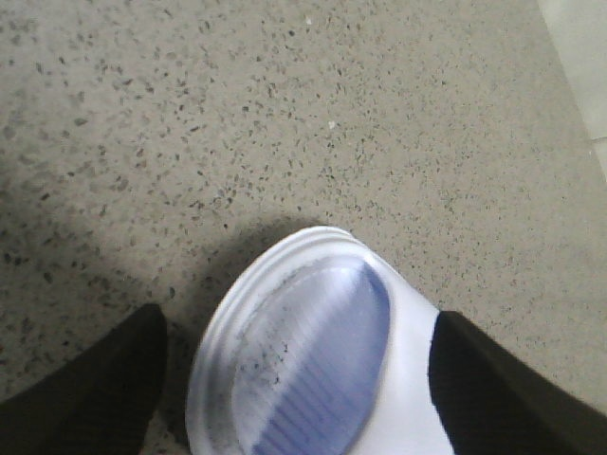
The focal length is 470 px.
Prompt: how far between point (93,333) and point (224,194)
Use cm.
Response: ~5.8 cm

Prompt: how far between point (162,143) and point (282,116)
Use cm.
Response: ~5.2 cm

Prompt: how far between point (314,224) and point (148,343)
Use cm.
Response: ~9.9 cm

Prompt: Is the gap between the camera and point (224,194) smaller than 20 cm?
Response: yes

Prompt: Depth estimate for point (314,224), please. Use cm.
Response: ~18.8 cm

